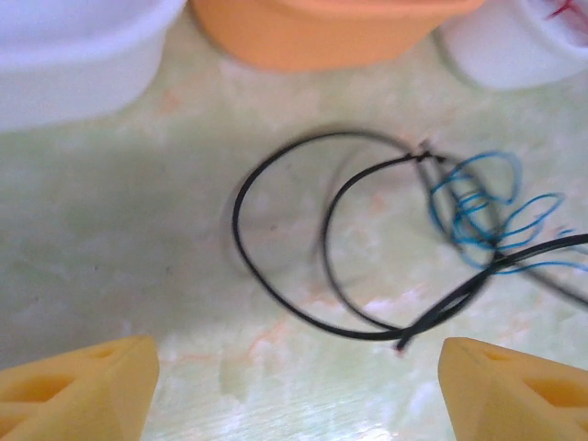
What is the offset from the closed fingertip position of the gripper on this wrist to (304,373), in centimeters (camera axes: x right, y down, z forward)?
(0.4, 4.4, 7.7)

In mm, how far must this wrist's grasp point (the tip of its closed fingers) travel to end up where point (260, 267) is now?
83

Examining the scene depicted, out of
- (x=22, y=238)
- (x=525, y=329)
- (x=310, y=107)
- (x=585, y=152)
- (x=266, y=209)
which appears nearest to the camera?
(x=22, y=238)

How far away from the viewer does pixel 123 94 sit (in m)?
0.147

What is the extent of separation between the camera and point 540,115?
28.3 centimetres

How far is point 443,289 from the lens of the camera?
21.3 cm

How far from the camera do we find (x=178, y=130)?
6.87 inches

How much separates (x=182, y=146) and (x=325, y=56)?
8.5 centimetres

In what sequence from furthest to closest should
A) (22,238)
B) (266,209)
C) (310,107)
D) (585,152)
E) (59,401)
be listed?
1. (585,152)
2. (310,107)
3. (266,209)
4. (22,238)
5. (59,401)

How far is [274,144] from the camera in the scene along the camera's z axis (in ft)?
0.630

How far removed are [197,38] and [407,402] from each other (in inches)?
8.71

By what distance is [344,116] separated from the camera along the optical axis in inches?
8.38

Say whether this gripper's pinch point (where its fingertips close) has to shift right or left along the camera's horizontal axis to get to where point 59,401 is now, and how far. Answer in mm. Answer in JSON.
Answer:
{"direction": "left", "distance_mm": 41}

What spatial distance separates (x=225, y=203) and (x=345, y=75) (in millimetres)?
112

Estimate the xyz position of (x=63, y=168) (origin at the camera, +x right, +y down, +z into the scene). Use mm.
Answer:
(-98, -22, 153)

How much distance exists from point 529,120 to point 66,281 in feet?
1.052

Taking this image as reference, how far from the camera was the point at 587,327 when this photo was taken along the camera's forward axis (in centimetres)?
25.2

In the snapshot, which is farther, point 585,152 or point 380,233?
point 585,152

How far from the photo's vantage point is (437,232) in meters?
0.220

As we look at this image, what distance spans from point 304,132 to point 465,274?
0.429ft

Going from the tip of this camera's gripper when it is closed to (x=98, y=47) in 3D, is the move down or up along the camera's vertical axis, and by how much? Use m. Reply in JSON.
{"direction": "up", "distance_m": 0.080}

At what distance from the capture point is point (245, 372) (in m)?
0.163

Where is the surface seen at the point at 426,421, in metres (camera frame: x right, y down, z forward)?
(0.071, 0.107, 0.191)

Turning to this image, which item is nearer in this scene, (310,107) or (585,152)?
(310,107)

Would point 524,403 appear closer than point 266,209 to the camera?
Yes

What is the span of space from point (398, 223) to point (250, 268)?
93mm

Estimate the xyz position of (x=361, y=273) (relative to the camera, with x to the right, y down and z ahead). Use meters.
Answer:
(0.036, 0.029, 0.195)
